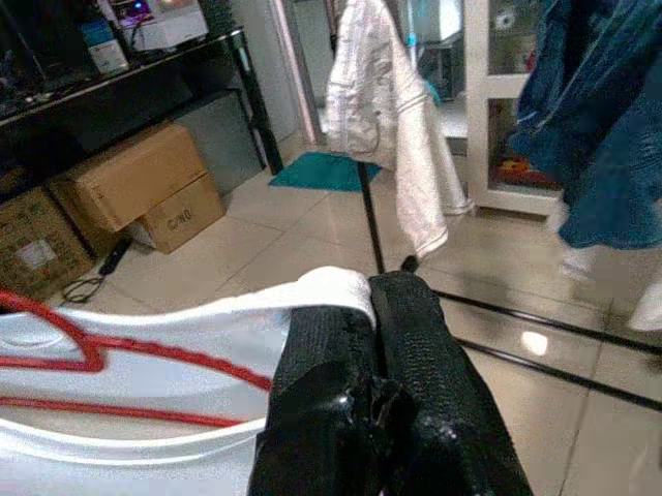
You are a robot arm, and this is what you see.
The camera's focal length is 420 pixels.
In the comparison between the spot at pixel (595, 144) and the spot at pixel (361, 286), the closer to the camera is the spot at pixel (361, 286).
In the real scene, the spot at pixel (536, 390) and the spot at pixel (361, 286) are separated by 96.1 centimetres, point to point.
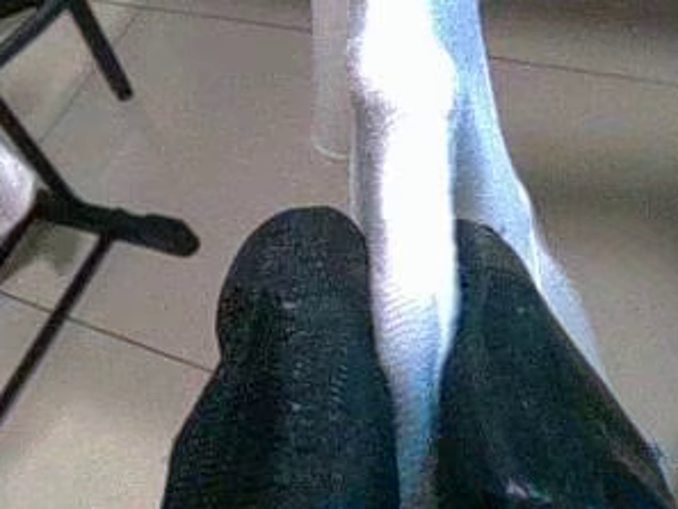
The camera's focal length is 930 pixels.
In the comparison between the spot at pixel (49, 172) and the spot at pixel (391, 195), the closer to the camera is the spot at pixel (391, 195).
In the real scene, the spot at pixel (288, 455) and the spot at pixel (462, 450) are separated by 1.2 centimetres, point to point.
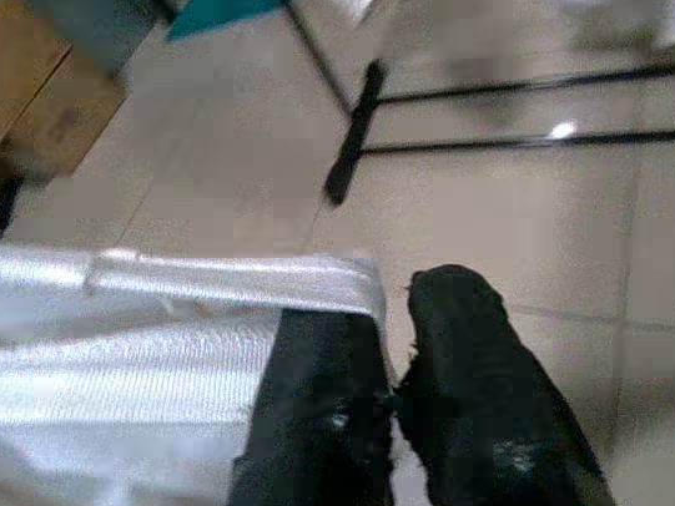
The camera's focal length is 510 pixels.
In the comparison between the spot at pixel (524, 187) and the spot at pixel (220, 388), the closer to the camera is the spot at pixel (220, 388).
In the real scene, the spot at pixel (648, 160) and the spot at pixel (543, 92) are separated by 22.1 centimetres, point to point.
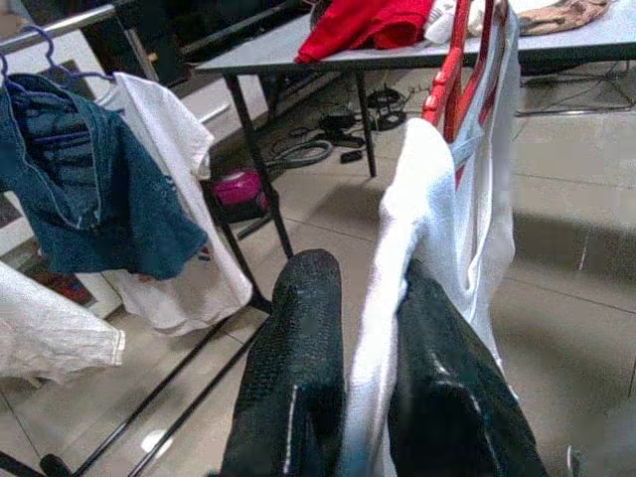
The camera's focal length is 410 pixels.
In the comparison between the spot at pixel (309, 356) and the spot at pixel (125, 455), the closer to the camera is the spot at pixel (309, 356).
In the real scene, the spot at pixel (433, 305) and the spot at pixel (309, 356) are separated by 2.3 centimetres, point to point.
